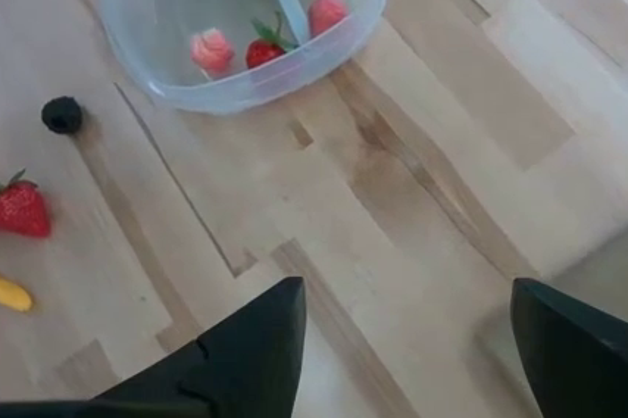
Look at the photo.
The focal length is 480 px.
A robot computes the horizontal offset from the dark berry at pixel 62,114 to the red strawberry at pixel 327,9 in image pixels, with x increasing rightward. Is that offset positive or negative? Positive
A list of the two items meant to run from right to left was accidentally written left to right. Which item heads that mistaken list, the dark berry or the red strawberry at pixel 327,9? The dark berry
